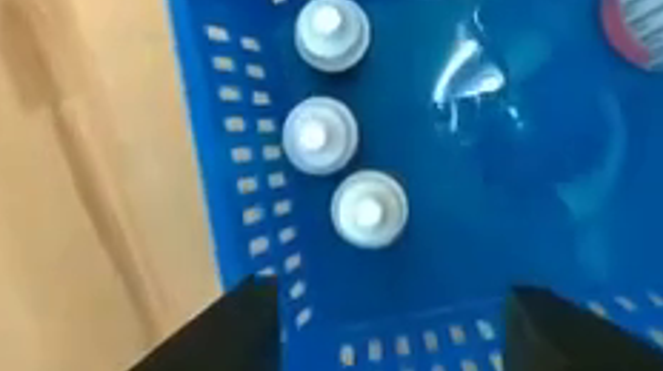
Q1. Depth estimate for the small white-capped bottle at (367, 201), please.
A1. Approx. 20.6 centimetres

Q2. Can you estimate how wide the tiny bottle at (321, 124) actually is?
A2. Approx. 1.6 centimetres

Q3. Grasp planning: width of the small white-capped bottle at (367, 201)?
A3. Approx. 1.7 centimetres

